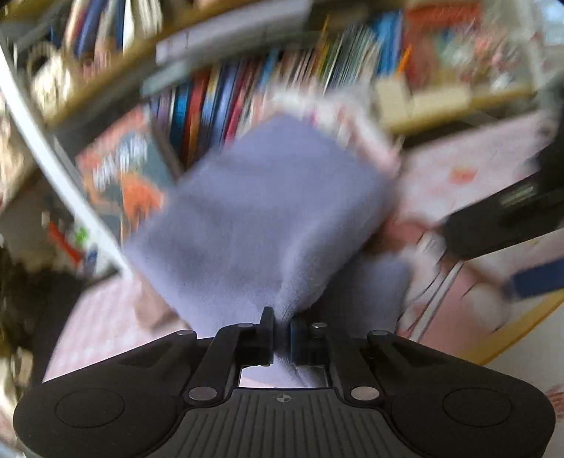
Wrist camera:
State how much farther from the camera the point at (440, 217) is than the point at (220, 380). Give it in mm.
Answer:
194 millimetres farther.
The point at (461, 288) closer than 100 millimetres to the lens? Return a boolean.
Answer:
False
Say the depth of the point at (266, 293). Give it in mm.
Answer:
174 millimetres, roughly.
